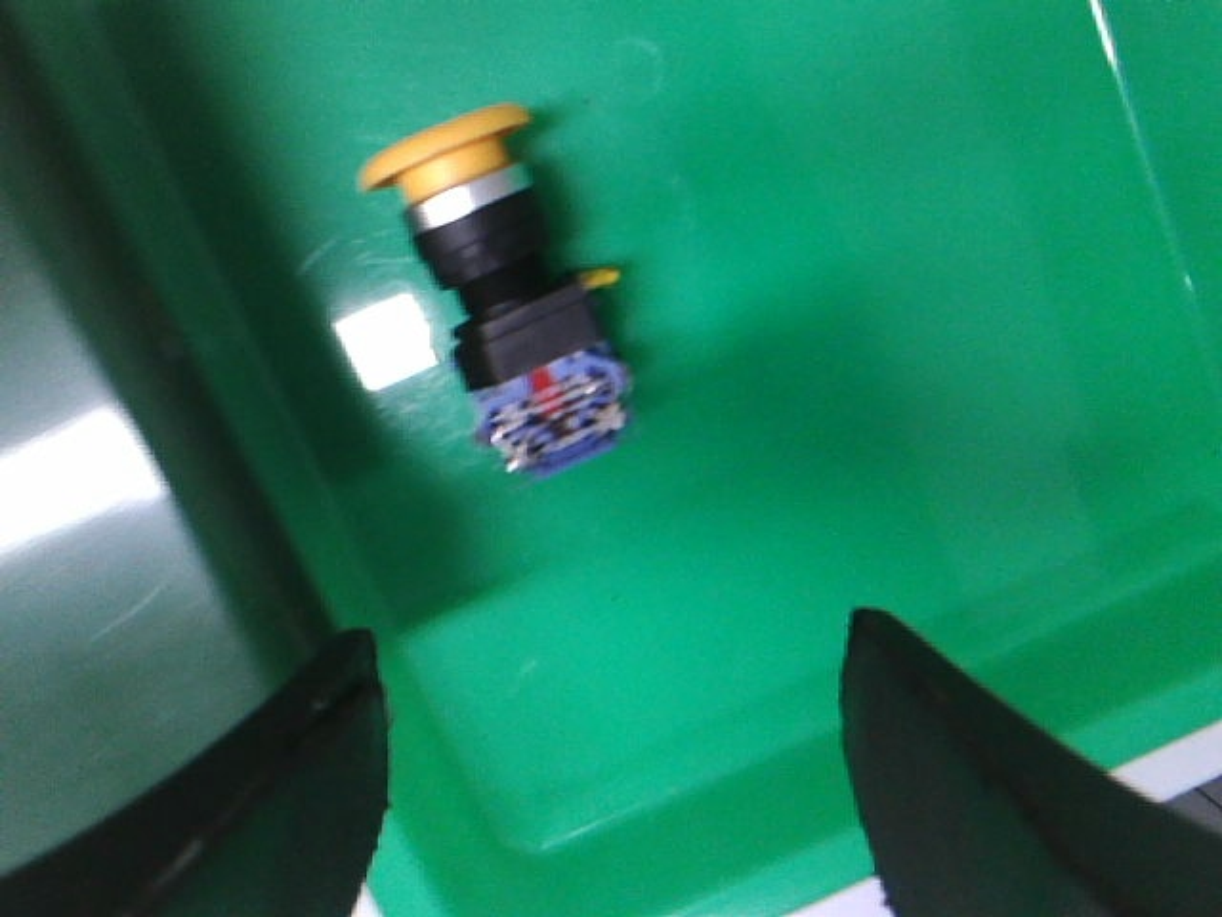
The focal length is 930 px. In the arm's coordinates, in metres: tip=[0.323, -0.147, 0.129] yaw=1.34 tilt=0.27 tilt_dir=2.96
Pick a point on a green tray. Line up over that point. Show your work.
Green tray: at (913, 230)
Going straight down, the gripper lands at: (624, 524)
Error right in the image: about 0.073 m
Error up in the image: about 0.071 m
Image right, in the arm's axes = (cos(yaw), sin(yaw)) = (cos(1.34), sin(1.34)) = (0.229, 0.973)
Image up, in the arm's axes = (-sin(yaw), cos(yaw)) = (-0.973, 0.229)
Move = error right * image right + error up * image up = 0.073 * (0.229, 0.973) + 0.071 * (-0.973, 0.229) = (-0.052, 0.087) m
Goal = tip + move = (0.323, -0.147) + (-0.052, 0.087) = (0.271, -0.060) m
Length of the move = sqrt((-0.052)^2 + 0.087^2) = 0.101 m
Lined up before the move (within 0.02 m)? 0.101 >= 0.02, so no
